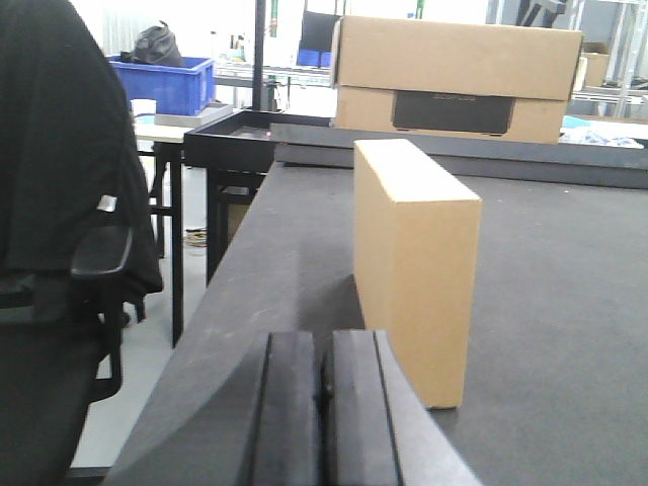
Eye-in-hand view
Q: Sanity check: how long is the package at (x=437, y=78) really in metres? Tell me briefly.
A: Around 0.5 m, longest side.
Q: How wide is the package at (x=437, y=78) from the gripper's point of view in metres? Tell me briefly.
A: I'd put it at 0.2 m.
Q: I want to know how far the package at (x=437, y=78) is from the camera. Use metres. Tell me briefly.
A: 1.0 m or so.
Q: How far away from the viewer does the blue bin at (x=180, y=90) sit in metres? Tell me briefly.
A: Looks like 1.7 m.
